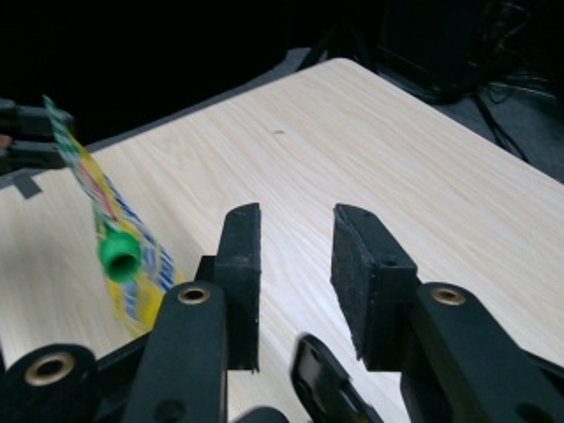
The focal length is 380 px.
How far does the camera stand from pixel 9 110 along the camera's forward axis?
0.287 meters

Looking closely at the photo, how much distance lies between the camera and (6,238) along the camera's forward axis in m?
0.406

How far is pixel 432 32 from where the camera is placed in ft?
4.880

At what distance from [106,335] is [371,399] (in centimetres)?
23.5

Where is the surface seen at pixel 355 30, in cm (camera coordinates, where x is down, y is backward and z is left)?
(-68.0, -144.8, -27.4)

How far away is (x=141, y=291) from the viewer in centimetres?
20.6

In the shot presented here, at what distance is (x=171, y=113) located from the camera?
1.403 meters

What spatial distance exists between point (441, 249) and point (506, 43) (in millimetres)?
1715

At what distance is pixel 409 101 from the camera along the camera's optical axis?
1.917 ft

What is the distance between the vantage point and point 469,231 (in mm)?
424

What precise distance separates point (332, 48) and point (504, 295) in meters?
1.357

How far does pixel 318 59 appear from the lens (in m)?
1.511

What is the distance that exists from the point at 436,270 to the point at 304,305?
0.458 feet

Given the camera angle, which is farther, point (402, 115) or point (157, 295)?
point (402, 115)

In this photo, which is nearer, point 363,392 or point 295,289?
point 363,392

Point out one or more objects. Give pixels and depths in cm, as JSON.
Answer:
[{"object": "pouch", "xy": [120, 256], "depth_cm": 17.9}]

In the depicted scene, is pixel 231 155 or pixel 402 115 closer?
pixel 231 155

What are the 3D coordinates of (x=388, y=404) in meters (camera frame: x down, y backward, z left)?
(0.154, -0.308, -0.085)
